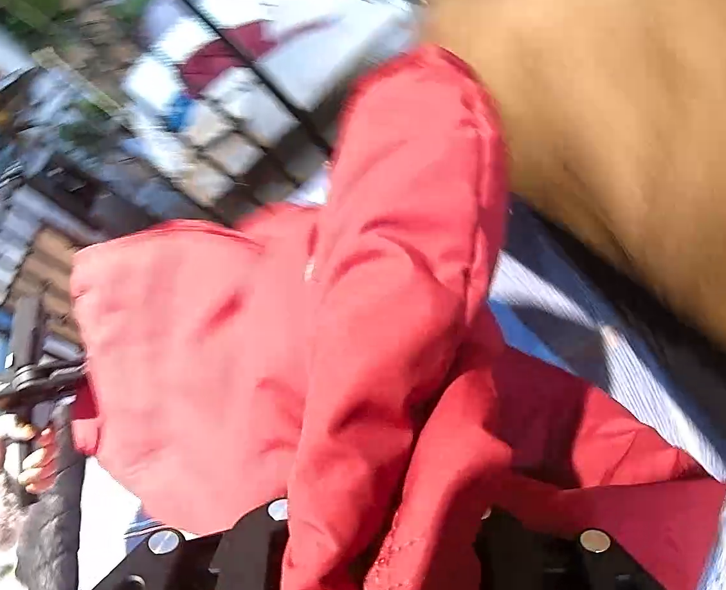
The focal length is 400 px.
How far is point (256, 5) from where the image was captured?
1379 mm

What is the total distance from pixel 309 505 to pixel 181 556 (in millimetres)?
28

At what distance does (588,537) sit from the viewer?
58 millimetres

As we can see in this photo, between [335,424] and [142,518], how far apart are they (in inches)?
19.81

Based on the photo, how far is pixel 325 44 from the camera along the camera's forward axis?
1.335 m

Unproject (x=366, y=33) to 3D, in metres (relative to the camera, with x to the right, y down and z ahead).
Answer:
(0.003, -0.962, 1.221)

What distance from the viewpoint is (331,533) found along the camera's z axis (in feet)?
0.207

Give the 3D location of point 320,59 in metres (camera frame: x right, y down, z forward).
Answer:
(-0.164, -0.892, 1.300)

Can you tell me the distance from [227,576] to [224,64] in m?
1.806

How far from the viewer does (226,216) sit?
1.505 metres

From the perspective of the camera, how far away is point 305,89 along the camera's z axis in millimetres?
1295

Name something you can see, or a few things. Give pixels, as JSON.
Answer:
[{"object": "red jacket", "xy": [353, 313]}]

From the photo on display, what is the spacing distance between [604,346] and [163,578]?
0.327 metres

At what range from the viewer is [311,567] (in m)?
0.058

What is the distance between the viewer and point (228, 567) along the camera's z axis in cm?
5.8
